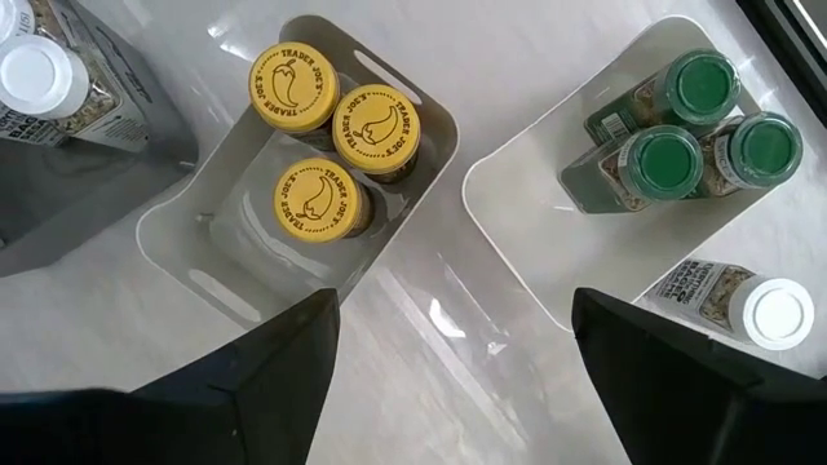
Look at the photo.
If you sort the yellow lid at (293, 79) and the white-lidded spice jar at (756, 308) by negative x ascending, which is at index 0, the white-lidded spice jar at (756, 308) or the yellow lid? the white-lidded spice jar
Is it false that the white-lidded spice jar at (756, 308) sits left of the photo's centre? yes
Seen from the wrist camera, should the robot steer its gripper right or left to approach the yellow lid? left
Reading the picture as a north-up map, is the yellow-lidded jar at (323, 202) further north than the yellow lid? no
